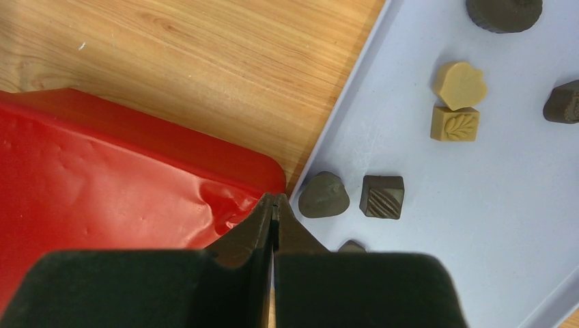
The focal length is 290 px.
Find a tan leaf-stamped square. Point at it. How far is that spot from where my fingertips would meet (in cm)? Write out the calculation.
Where the fingertips would meet: at (274, 201), depth ≈ 14.9 cm
Tan leaf-stamped square: at (455, 124), depth ≈ 17.3 cm
Forward = object depth - fingertip depth = 17.3 - 14.9 = 2.4 cm
Right of the fingertips ≈ 10.6 cm
Down from the fingertips ≈ -4.2 cm
Distance = √(forward² + right² + down²) = √(2.4² + 10.6² + (-4.2)²) = 11.7 cm
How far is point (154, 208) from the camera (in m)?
0.15
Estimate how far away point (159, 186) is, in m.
0.15
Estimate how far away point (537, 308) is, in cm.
22.6
